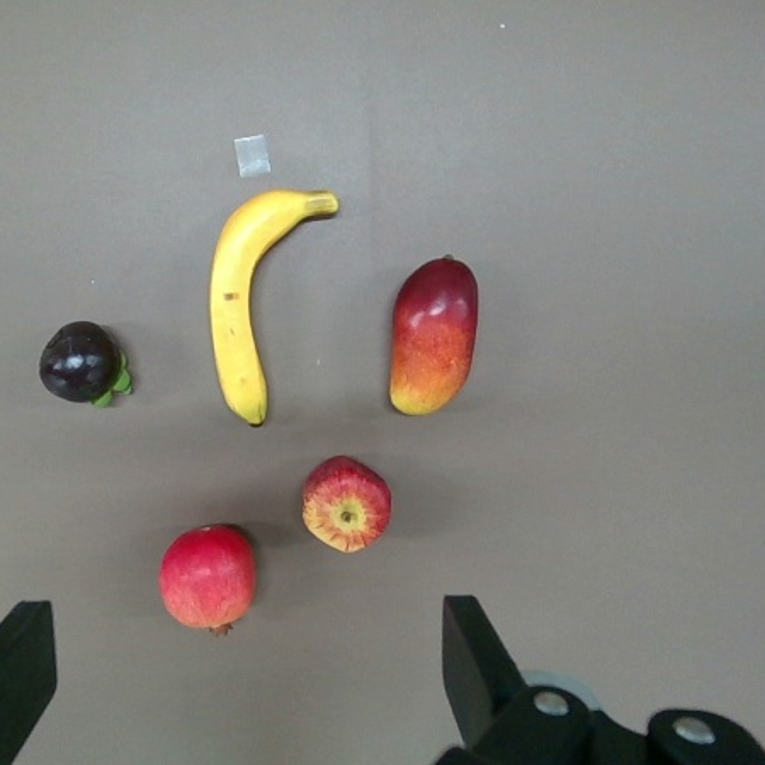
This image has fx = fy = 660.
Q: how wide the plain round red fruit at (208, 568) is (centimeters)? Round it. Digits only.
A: 7
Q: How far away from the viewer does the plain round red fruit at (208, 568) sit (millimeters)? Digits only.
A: 503
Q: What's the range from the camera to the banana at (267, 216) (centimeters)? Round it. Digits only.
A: 49
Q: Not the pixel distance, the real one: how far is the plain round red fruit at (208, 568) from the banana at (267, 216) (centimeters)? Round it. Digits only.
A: 27
